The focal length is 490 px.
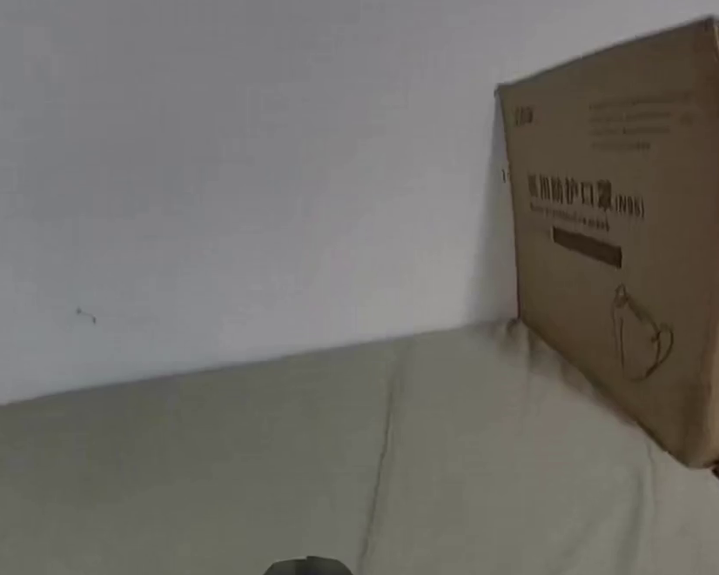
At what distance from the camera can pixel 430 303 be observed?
1041mm

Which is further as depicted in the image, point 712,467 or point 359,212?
point 359,212

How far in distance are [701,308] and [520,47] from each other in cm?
69.7

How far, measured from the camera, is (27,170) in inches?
34.17

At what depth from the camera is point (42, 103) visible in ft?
2.763

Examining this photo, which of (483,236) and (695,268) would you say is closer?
(695,268)

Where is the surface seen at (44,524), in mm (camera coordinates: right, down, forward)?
(-406, 298, 499)

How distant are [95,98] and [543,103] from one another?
835mm

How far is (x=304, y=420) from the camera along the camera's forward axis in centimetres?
71.3

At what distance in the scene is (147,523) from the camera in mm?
500

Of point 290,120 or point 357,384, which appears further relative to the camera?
point 290,120

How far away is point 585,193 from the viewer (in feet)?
2.323

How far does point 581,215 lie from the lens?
0.730 meters

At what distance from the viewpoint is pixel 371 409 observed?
0.728 meters

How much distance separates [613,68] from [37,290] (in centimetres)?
112.6

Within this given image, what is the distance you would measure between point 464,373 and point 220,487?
444 millimetres

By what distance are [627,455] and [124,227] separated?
95.3 centimetres

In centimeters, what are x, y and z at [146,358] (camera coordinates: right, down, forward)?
(-45.8, 14.7, 99.1)

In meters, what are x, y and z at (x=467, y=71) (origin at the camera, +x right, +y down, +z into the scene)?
(0.224, -0.439, 0.942)

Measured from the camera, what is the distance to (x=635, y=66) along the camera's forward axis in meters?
0.518

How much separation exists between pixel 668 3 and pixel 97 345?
1553 millimetres
